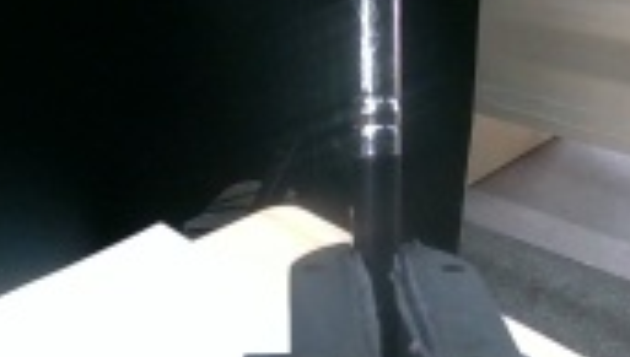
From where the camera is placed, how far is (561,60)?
153.4 cm

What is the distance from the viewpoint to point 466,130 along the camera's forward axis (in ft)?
4.440

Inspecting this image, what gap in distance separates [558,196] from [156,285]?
154.7cm

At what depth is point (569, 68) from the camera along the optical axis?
5.023 feet

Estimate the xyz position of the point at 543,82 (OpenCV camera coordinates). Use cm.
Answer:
(44.3, -18.3, 158.5)

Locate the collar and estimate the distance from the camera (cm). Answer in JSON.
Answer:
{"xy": [373, 75], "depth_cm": 8.7}

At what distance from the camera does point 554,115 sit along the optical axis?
159.0cm

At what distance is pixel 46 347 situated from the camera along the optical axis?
0.433 m

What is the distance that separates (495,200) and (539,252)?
0.234 m

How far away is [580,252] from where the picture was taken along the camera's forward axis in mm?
1667

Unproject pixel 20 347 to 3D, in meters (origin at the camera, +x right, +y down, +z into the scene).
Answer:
(-0.164, 0.094, 0.435)

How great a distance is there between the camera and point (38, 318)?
0.458 metres

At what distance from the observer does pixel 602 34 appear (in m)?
1.456
